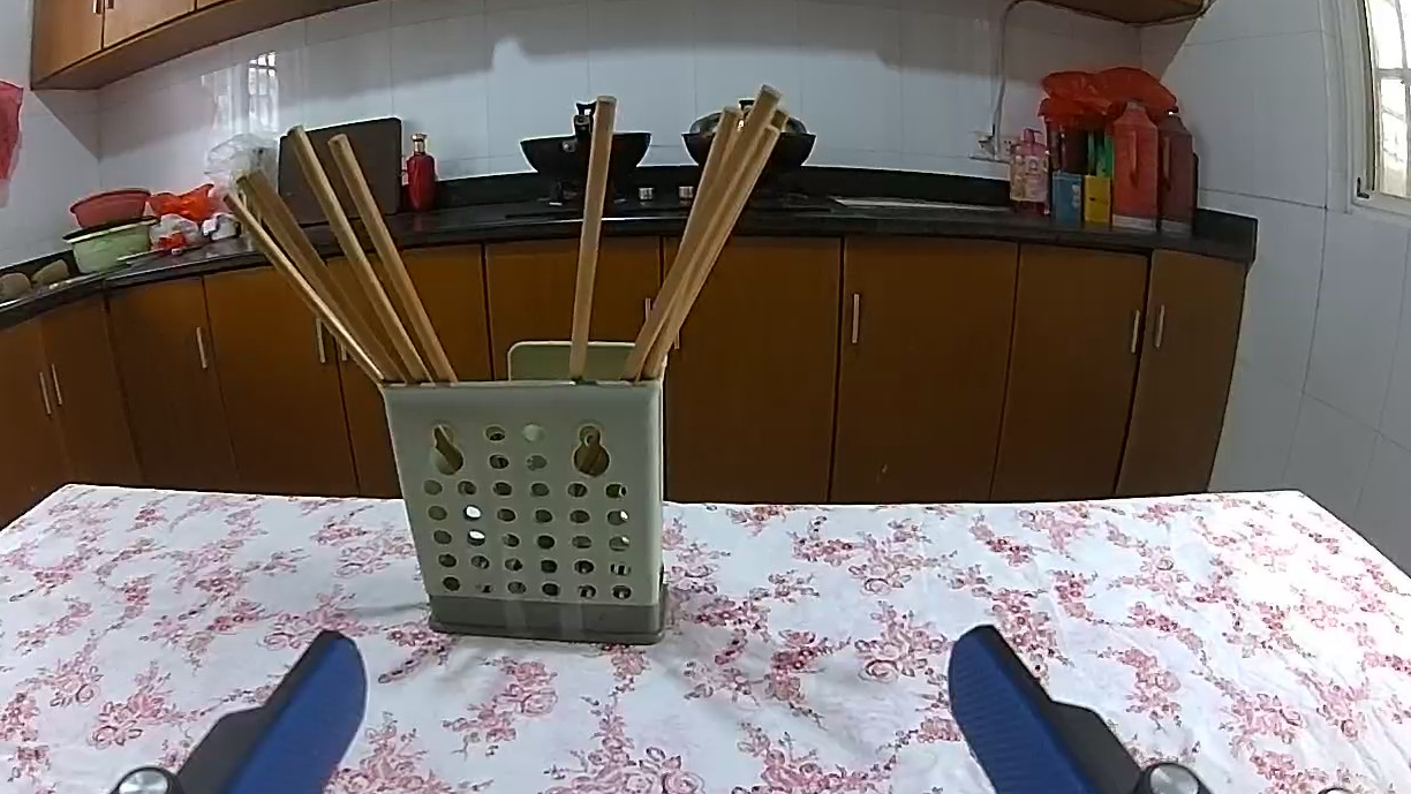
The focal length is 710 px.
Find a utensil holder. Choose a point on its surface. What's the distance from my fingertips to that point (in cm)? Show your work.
Where the fingertips would meet: at (665, 637), depth: about 12.9 cm
Utensil holder: at (530, 483), depth: about 32.6 cm
Forward = object depth - fingertip depth = 32.6 - 12.9 = 19.7 cm
Right of the fingertips: about -6.1 cm
Down from the fingertips: about -1.7 cm
Distance = sqrt(forward^2 + right^2 + down^2) = sqrt(19.7^2 + (-6.1)^2 + (-1.7)^2) = 20.7 cm
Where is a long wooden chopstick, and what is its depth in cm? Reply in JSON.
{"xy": [415, 305], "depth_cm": 28.5}
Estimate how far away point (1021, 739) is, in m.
0.09
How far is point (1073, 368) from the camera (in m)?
1.47
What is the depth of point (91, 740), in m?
0.25
